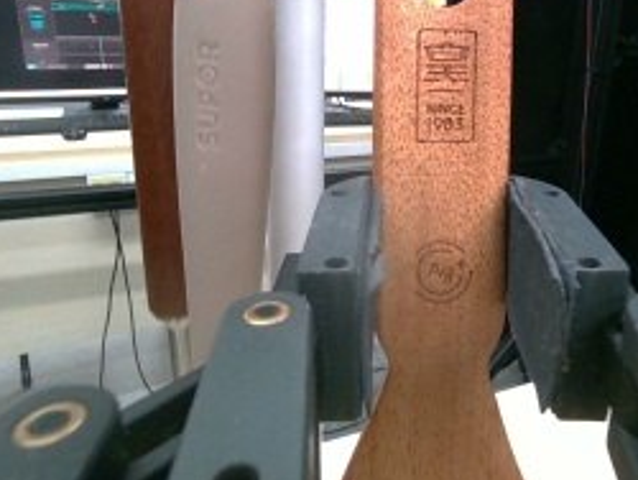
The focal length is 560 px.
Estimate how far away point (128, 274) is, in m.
1.36
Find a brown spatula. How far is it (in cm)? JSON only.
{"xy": [435, 450], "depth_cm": 9.4}
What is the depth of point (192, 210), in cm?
12.9
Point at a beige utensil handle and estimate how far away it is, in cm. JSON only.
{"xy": [223, 8], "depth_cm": 11.6}
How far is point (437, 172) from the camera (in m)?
0.09
